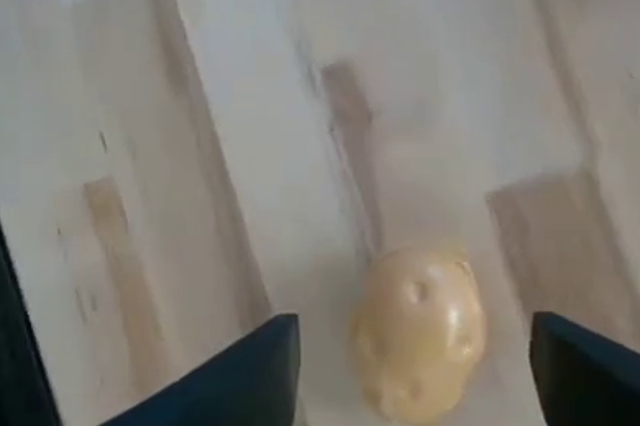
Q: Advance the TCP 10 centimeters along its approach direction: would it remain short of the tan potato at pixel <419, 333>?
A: No.
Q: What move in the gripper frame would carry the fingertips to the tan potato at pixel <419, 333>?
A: 0.5 centimeters to the right, then 2.8 centimeters down, then 5.0 centimeters forward.
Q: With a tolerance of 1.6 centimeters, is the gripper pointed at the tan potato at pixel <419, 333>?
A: No.
